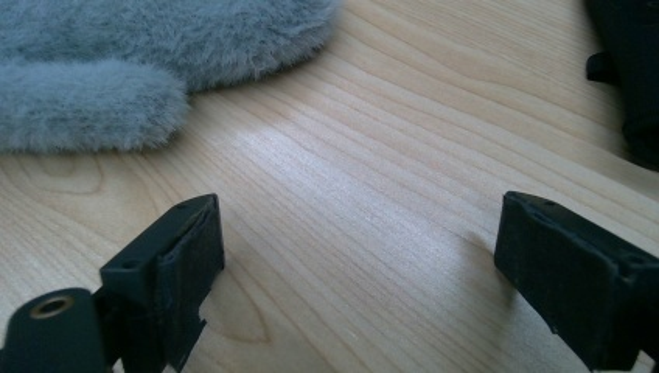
the depth at the point at (317, 69)?

It's roughly 14.2 centimetres from the lens.

From the camera, how far is the point at (571, 36)?

Maybe 15.1 centimetres.

Estimate how far from the lens the point at (578, 171) is.

Maybe 11.8 centimetres.

How much distance separates the camera from the point at (198, 286)?

Around 7.3 centimetres.

